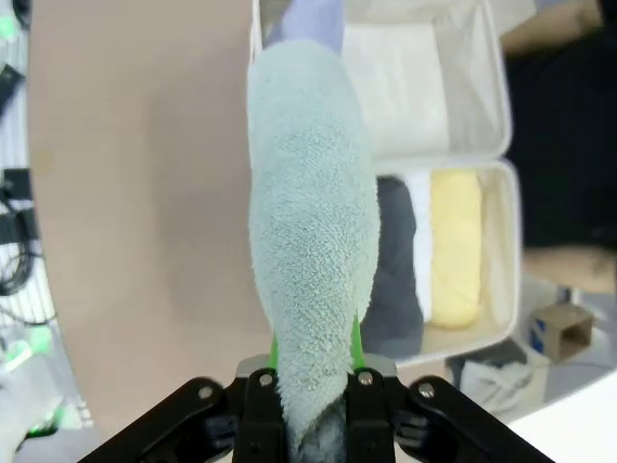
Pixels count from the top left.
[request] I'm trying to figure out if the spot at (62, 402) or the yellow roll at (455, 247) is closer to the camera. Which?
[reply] yellow roll at (455, 247)
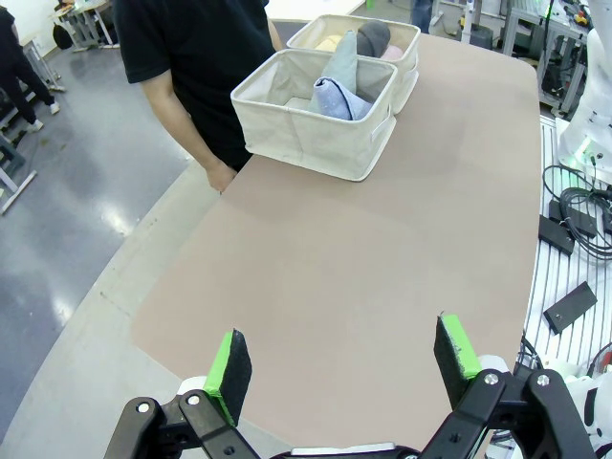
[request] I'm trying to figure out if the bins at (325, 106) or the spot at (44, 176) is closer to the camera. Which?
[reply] bins at (325, 106)
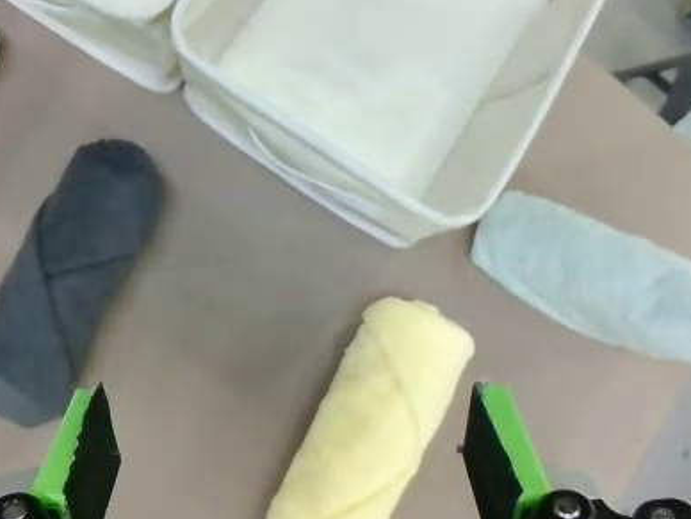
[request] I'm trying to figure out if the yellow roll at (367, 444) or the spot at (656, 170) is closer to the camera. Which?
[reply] yellow roll at (367, 444)
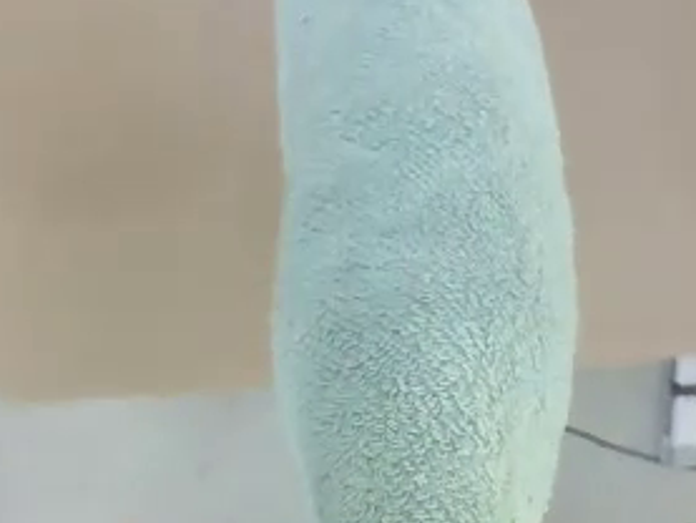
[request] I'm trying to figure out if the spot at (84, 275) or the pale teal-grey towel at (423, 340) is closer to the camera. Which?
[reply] pale teal-grey towel at (423, 340)
